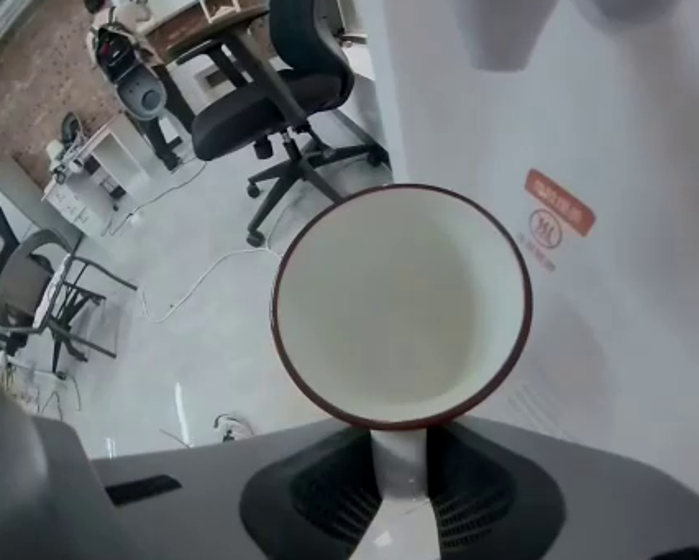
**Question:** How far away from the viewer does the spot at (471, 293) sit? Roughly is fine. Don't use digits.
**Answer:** eight centimetres

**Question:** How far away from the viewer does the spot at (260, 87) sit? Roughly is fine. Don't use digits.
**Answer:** fifty-eight centimetres

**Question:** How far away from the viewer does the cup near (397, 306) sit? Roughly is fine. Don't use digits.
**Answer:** nine centimetres

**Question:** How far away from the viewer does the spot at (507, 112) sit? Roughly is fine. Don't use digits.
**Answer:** seven centimetres

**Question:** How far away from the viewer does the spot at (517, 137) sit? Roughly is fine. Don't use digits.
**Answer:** eight centimetres

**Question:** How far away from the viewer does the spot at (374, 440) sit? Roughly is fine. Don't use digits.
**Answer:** eight centimetres

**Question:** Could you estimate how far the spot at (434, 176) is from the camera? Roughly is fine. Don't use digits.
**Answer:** thirteen centimetres

